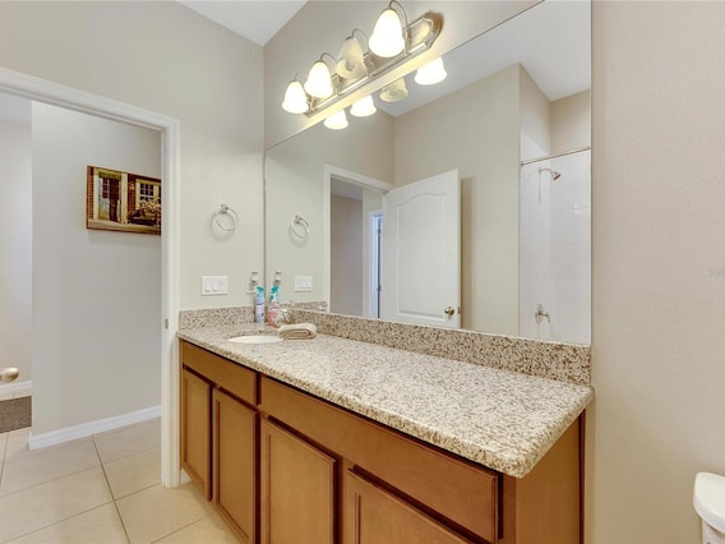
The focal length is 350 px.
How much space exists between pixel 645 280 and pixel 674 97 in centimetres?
43

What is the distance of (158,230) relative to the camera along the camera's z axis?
2.80m

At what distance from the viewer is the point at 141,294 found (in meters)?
2.72

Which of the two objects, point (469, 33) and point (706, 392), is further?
point (469, 33)

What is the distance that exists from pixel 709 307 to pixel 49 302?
10.8 ft

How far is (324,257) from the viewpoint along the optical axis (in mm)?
1989

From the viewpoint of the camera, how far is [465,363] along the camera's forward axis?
123 cm

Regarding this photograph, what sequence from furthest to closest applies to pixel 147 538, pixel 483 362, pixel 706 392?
pixel 147 538, pixel 483 362, pixel 706 392

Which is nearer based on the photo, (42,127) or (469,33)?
(469,33)

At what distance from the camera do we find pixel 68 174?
237cm

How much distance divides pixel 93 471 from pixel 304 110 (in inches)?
94.6

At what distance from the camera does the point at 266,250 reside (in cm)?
221

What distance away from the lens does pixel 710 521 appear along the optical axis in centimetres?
69

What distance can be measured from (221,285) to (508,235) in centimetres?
158

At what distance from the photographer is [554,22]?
108cm

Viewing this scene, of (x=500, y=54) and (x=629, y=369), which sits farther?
(x=500, y=54)

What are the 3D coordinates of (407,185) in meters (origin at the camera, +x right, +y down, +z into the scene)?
(0.20, -0.38, 1.53)

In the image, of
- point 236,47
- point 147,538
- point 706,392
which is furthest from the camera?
point 236,47

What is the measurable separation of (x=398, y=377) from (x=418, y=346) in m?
0.36

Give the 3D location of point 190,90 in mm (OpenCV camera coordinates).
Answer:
(-977, -1033, 1924)

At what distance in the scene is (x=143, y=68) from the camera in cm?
177

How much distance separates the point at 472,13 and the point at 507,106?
36 cm

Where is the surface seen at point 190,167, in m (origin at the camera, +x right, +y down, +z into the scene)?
(-0.96, -0.58, 1.90)
